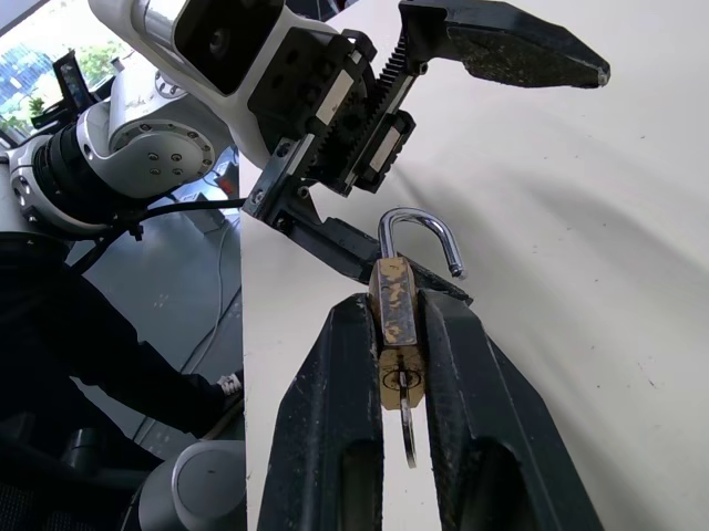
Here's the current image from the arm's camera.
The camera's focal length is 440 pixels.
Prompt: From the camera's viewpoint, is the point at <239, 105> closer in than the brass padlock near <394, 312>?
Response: No

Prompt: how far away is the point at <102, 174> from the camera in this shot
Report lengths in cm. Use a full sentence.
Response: Measured from the camera, the point at <102, 174> is 23.8 centimeters away.

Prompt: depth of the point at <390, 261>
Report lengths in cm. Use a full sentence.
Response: From the lens, the point at <390, 261> is about 9.9 centimeters away.

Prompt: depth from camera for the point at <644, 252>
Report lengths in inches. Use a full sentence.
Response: The point at <644, 252> sits 7.0 inches from the camera.

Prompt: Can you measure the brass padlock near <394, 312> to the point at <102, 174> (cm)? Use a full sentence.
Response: The distance from the brass padlock near <394, 312> to the point at <102, 174> is 21.8 centimeters.

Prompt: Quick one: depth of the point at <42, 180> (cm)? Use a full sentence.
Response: From where the picture was taken, the point at <42, 180> is about 25.0 centimeters away.

